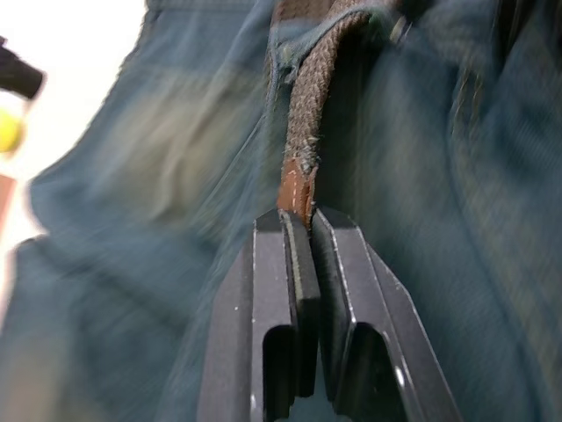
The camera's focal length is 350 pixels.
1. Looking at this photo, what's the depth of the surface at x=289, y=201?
9.1 cm.
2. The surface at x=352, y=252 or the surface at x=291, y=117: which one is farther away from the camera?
The surface at x=291, y=117.
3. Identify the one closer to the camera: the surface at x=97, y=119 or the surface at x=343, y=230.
The surface at x=343, y=230.
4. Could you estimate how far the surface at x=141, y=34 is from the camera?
29.7 cm.
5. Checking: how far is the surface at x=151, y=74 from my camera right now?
26.3 cm.
